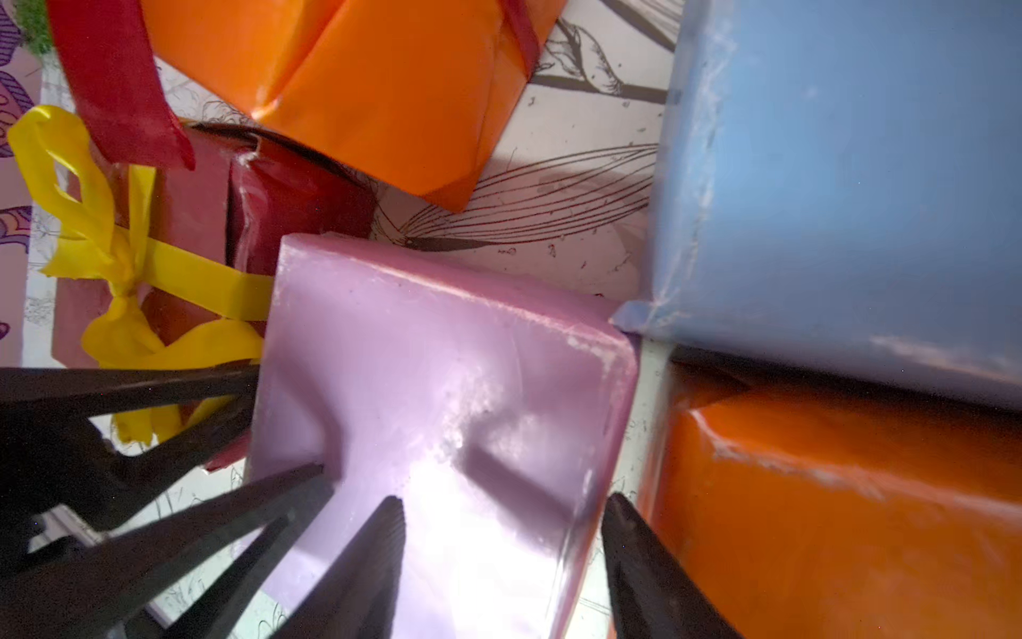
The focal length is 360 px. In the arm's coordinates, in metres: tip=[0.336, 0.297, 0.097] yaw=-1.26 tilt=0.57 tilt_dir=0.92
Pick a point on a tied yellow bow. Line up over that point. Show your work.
Tied yellow bow: pixel (118, 298)
Spot straight below the gripper: (514, 502)
Error right in the image ≈ -0.179 m
Error up in the image ≈ 0.054 m
Image right, in the arm's axes = (cos(yaw), sin(yaw)) = (cos(-1.26), sin(-1.26)) = (0.306, -0.952)
Image up, in the arm's axes = (-sin(yaw), cos(yaw)) = (0.952, 0.306)
Move = error right * image right + error up * image up = -0.179 * (0.306, -0.952) + 0.054 * (0.952, 0.306) = (-0.003, 0.187) m
Target = tip + move = (0.336, 0.297) + (-0.003, 0.187) = (0.333, 0.484) m
Length of the move = sqrt((-0.003)^2 + 0.187^2) = 0.187 m
Lined up before moving (within 0.02 m)? 0.187 >= 0.02, so no
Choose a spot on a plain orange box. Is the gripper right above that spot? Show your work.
Plain orange box: pixel (829, 497)
Spot straight below the gripper: (514, 502)
Error right in the image ≈ 0.071 m
Error up in the image ≈ 0.015 m
Image right, in the arm's axes = (cos(yaw), sin(yaw)) = (cos(-1.26), sin(-1.26)) = (0.306, -0.952)
Image up, in the arm's axes = (-sin(yaw), cos(yaw)) = (0.952, 0.306)
Move = error right * image right + error up * image up = 0.071 * (0.306, -0.952) + 0.015 * (0.952, 0.306) = (0.036, -0.063) m
Target = tip + move = (0.336, 0.297) + (0.036, -0.063) = (0.372, 0.234) m
Length of the move = sqrt(0.036^2 + (-0.063)^2) = 0.073 m
Lined up (within 0.02 m)? 0.073 >= 0.02, so no
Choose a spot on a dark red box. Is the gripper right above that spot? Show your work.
Dark red box: pixel (187, 222)
Spot straight below the gripper: (514, 502)
Error right in the image ≈ -0.149 m
Error up in the image ≈ 0.086 m
Image right, in the arm's axes = (cos(yaw), sin(yaw)) = (cos(-1.26), sin(-1.26)) = (0.306, -0.952)
Image up, in the arm's axes = (-sin(yaw), cos(yaw)) = (0.952, 0.306)
Move = error right * image right + error up * image up = -0.149 * (0.306, -0.952) + 0.086 * (0.952, 0.306) = (0.036, 0.168) m
Target = tip + move = (0.336, 0.297) + (0.036, 0.168) = (0.372, 0.465) m
Length of the move = sqrt(0.036^2 + 0.168^2) = 0.172 m
Lined up (within 0.02 m)? 0.172 >= 0.02, so no
